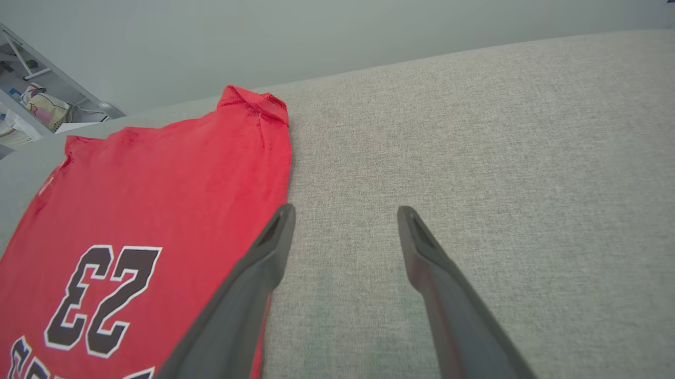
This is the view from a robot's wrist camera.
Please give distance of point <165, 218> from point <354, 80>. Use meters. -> About 0.229 m, straight-line.
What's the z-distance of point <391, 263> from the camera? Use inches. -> Maybe 6.4 in.
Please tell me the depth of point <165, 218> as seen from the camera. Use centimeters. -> Somewhere near 22.2 cm.
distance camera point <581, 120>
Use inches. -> 7.3 in or so.
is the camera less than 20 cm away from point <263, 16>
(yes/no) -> no
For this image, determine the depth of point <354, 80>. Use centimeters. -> It's 28.0 cm away.
